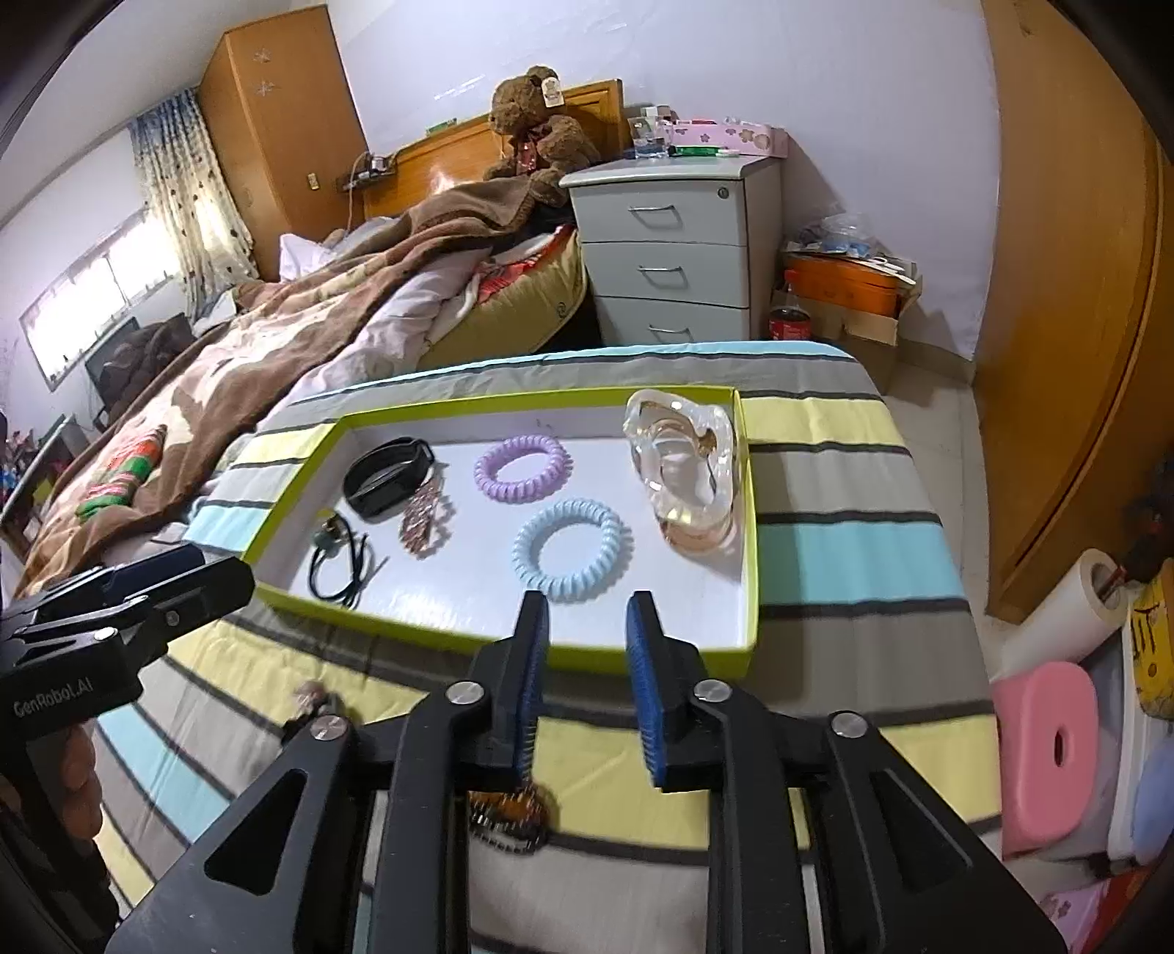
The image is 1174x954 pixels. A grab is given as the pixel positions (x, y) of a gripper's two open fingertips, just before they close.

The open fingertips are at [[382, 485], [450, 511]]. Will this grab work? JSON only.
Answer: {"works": true}

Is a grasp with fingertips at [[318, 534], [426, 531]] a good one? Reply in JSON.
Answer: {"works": false, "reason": "slips"}

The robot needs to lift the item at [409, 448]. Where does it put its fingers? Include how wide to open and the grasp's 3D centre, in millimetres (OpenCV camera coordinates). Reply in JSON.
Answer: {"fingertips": [[336, 498], [442, 483]], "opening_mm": 87, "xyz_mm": [-130, -2, 274]}

